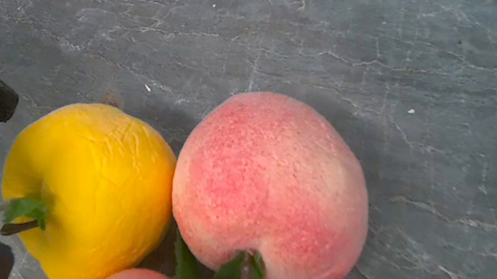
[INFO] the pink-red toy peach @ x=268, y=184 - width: 7.3 centimetres
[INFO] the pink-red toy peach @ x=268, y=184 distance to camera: 15.8 centimetres
